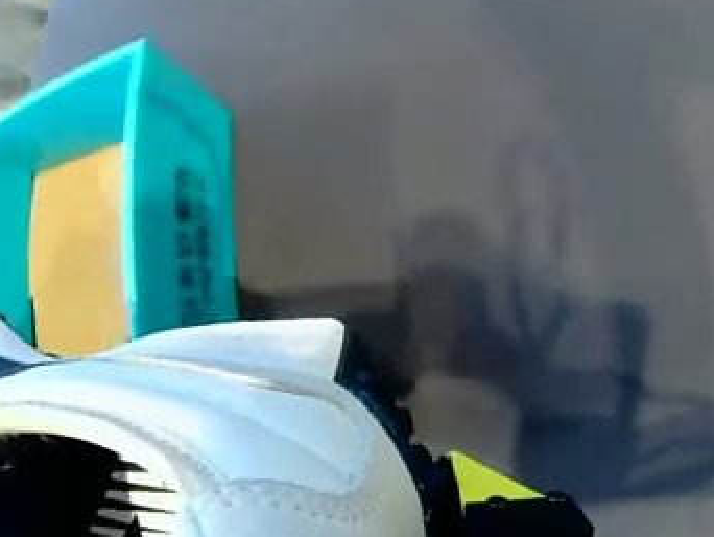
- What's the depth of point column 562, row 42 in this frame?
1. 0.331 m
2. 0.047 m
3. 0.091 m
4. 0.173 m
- 1.
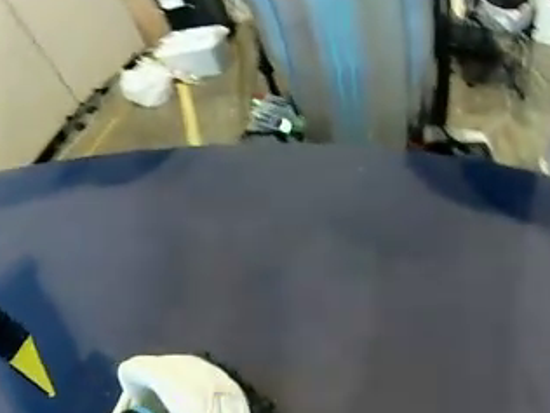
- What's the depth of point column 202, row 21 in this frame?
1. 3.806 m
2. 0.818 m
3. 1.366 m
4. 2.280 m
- 4.
